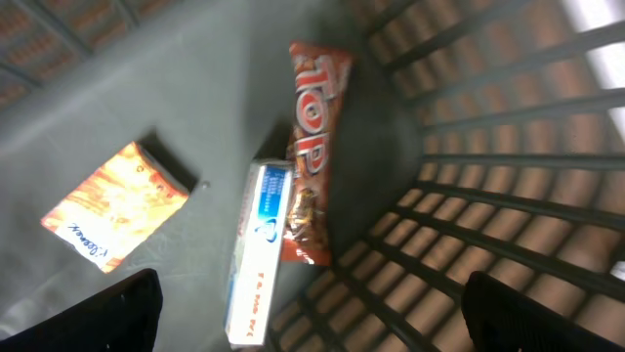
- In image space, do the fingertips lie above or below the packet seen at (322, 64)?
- below
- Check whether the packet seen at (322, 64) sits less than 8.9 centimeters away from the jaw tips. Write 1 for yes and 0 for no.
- 0
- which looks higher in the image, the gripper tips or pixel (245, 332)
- the gripper tips
